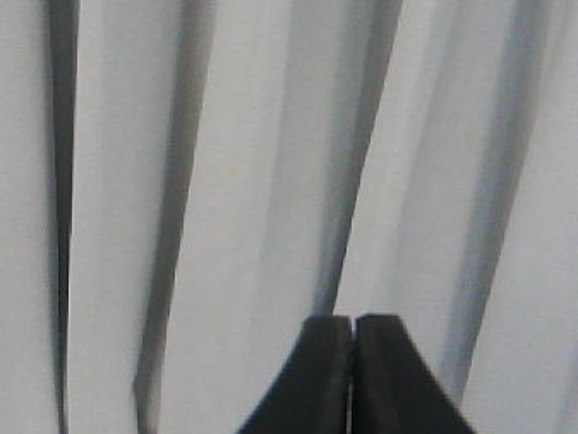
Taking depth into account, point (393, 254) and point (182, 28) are 22 centimeters apart.
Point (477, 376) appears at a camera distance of 65 centimeters.
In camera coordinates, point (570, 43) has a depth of 54 centimeters.
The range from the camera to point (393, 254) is 61 centimeters.
